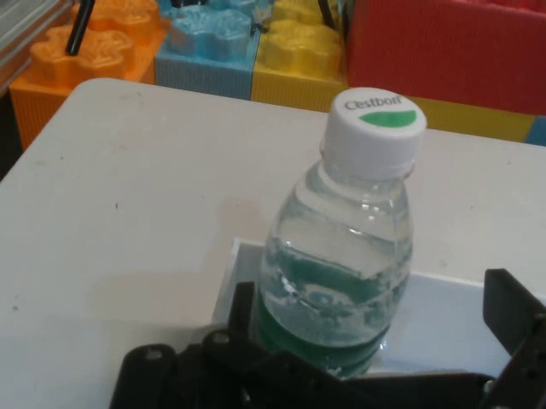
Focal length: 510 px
How far into the scene is the spot at (415, 22), counting from the camera? In centimeters, please. Answer: 73 centimeters.
Report the depth value at the spot at (467, 29). In centimeters, please. Answer: 74 centimeters.
Estimate depth: the spot at (304, 280). In centimeters, please. Answer: 19 centimeters.
Depth check: is the spot at (451, 20) in front of the spot at (368, 207) from the camera's point of view? Return a boolean. Answer: False
The spot at (50, 176) — depth? In centimeters, please. Answer: 41 centimeters.
